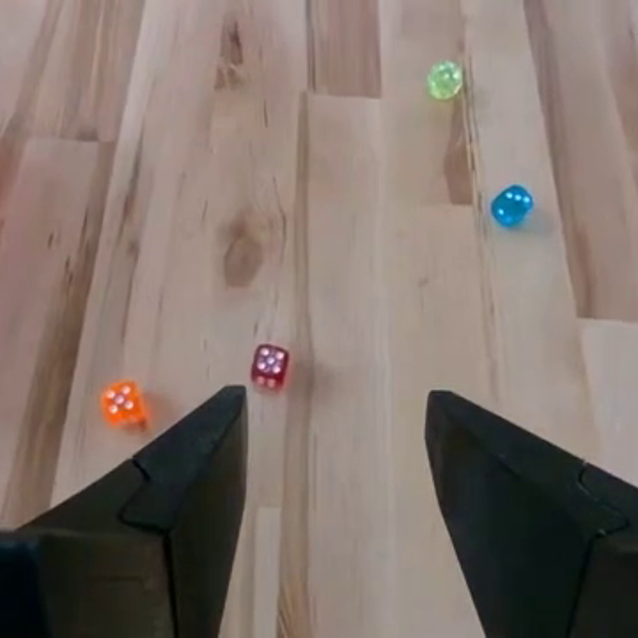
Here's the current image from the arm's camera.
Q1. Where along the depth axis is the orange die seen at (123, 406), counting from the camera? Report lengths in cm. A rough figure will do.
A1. 22 cm.

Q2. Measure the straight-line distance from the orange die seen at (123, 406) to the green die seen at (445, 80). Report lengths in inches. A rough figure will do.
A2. 9 in.

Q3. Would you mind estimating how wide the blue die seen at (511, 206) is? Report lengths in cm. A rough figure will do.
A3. 2 cm.

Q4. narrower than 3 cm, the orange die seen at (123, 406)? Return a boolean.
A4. True

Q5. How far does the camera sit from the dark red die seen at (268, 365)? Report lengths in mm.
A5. 234 mm.

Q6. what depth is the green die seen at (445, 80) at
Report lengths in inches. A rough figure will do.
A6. 12 in.

